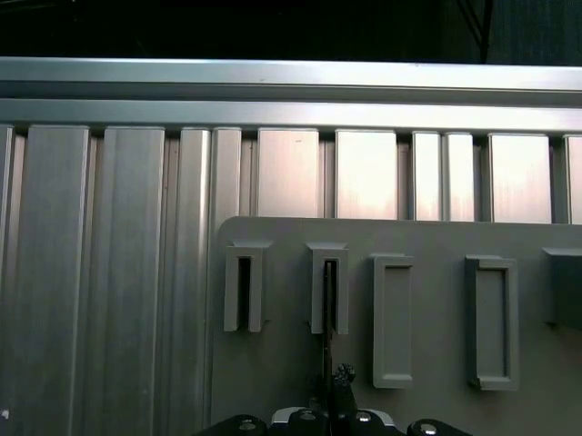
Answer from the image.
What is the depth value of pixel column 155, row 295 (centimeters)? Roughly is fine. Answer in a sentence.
From where the picture was taken, pixel column 155, row 295 is about 18 centimeters away.
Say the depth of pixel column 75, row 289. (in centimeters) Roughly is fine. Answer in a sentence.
Measured from the camera, pixel column 75, row 289 is 18 centimeters away.
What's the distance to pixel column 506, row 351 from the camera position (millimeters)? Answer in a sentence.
Pixel column 506, row 351 sits 161 millimeters from the camera.
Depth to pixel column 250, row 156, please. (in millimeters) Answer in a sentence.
Relative to the camera, pixel column 250, row 156 sits at a depth of 185 millimeters.
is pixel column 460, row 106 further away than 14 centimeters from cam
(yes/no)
yes
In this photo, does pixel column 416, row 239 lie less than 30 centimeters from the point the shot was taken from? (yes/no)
yes
